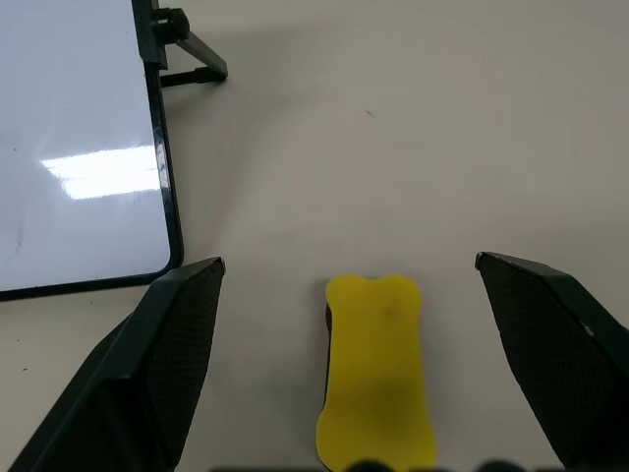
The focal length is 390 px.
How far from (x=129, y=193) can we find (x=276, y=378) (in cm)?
8.6

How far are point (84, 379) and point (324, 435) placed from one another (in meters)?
0.08

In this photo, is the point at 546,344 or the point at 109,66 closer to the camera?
the point at 546,344

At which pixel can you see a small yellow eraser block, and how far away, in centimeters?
[378, 379], 12.7 centimeters

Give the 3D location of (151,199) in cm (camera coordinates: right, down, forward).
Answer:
(-5.8, -1.3, 14.1)

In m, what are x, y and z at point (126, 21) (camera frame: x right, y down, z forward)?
(-0.069, -0.081, 0.144)

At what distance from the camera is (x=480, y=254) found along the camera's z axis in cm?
10.4

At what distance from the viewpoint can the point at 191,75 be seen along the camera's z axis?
0.596ft

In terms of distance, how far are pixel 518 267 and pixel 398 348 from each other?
0.06m

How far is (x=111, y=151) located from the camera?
142mm

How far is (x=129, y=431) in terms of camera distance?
6.1cm

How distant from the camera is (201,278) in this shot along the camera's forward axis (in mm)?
86

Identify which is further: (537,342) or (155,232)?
(155,232)

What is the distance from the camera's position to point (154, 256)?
0.464 ft

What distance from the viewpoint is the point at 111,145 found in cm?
14.2

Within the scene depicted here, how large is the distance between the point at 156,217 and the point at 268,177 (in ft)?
0.17

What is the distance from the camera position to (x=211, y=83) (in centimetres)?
18.3
